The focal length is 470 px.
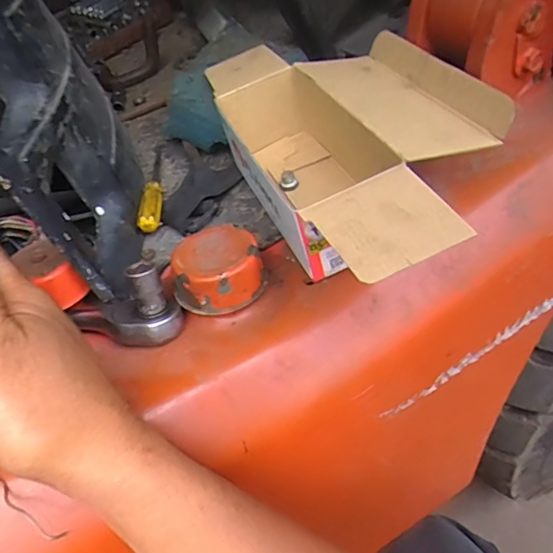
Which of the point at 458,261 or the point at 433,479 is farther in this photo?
the point at 433,479

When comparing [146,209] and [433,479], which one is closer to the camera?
[146,209]

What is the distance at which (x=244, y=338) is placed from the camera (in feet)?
0.98

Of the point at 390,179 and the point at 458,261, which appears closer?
the point at 390,179

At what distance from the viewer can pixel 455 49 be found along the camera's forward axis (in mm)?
365

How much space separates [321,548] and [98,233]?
9.61 inches

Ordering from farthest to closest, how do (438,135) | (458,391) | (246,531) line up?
(458,391) → (438,135) → (246,531)

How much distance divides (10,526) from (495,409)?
0.45 metres

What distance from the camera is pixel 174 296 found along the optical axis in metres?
0.32

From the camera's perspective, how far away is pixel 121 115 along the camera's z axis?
1.902 ft

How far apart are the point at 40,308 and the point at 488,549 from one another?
21.99 inches

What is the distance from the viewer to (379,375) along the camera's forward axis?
321mm

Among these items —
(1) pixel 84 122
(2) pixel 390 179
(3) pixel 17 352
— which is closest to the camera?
(3) pixel 17 352

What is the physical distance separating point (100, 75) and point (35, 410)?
589 millimetres

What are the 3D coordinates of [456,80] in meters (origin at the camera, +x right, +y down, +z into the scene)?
(0.122, -0.132, 0.320)

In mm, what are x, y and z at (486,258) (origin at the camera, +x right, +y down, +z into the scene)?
(149, -12, 336)

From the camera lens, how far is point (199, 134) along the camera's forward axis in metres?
0.44

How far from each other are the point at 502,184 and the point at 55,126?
12.07 inches

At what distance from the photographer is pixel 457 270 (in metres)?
0.33

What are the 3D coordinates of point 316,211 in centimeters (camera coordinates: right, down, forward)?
(2.2, -3.6, 26.4)

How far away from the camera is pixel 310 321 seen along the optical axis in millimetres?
304

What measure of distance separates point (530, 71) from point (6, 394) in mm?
403

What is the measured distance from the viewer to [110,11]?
0.85 m
